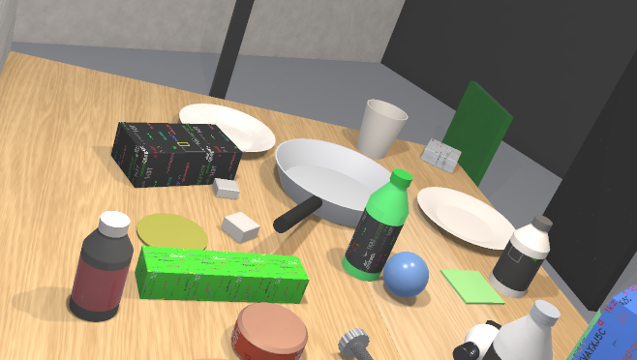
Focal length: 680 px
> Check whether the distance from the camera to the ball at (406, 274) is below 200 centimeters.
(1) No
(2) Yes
2
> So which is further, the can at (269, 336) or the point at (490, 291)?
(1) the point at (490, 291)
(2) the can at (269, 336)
1
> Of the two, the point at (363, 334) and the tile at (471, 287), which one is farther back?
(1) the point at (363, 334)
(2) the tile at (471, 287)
2
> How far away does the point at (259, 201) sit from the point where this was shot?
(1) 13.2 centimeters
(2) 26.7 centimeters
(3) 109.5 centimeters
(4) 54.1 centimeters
3
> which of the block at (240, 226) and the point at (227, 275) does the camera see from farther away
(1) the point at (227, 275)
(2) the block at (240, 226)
2
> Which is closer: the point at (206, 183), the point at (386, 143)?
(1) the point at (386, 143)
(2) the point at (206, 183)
2
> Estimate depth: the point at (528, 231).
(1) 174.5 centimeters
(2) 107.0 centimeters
2
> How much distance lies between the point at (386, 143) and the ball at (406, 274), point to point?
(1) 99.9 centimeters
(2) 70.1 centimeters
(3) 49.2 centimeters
3
